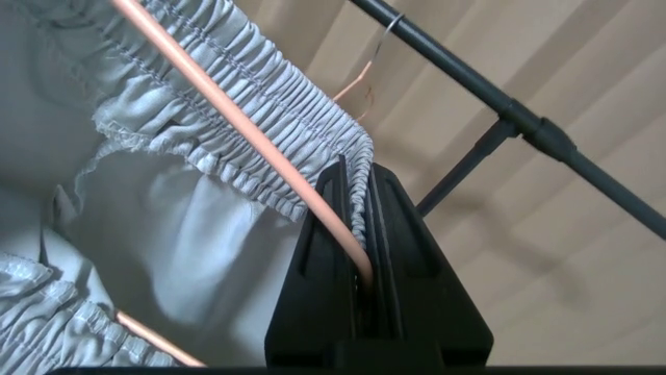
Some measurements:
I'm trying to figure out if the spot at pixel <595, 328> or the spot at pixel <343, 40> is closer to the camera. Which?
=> That's the spot at pixel <343, 40>.
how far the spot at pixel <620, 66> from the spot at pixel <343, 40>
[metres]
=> About 0.436m.
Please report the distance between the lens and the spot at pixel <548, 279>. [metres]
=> I'd say 0.720m.
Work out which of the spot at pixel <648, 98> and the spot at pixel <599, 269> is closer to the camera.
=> The spot at pixel <648, 98> is closer.
